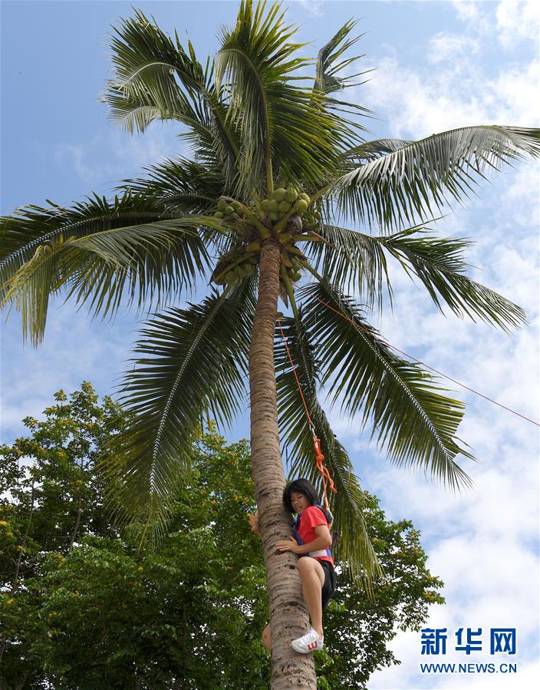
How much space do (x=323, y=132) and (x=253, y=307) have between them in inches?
97.4

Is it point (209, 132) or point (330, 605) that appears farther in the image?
point (330, 605)

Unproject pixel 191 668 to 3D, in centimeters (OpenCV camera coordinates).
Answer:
(-124, 509, 1058)

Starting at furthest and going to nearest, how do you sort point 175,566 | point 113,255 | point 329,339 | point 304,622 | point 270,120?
point 175,566
point 329,339
point 270,120
point 113,255
point 304,622

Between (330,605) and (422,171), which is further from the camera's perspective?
(330,605)

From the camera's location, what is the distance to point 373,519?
49.4 ft

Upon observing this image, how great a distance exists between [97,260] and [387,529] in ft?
36.3

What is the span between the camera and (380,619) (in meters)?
14.8

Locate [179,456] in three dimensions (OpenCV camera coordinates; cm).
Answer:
(-94, 115, 696)

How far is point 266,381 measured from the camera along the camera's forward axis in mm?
5648

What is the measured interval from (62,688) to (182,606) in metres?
2.58

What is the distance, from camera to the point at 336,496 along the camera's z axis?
304 inches

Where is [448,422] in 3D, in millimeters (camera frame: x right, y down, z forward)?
(1943, 844, 7316)

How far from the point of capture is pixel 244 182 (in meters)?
6.92

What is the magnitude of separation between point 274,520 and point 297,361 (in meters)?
4.03

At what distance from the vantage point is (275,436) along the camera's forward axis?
520cm

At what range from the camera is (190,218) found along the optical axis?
6348 millimetres

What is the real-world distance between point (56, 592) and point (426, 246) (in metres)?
7.70

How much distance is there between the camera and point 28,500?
46.5 feet

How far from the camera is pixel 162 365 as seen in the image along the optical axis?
23.6ft

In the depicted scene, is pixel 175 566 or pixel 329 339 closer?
pixel 329 339

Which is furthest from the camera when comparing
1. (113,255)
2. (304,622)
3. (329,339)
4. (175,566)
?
(175,566)

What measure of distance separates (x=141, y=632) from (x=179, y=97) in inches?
321
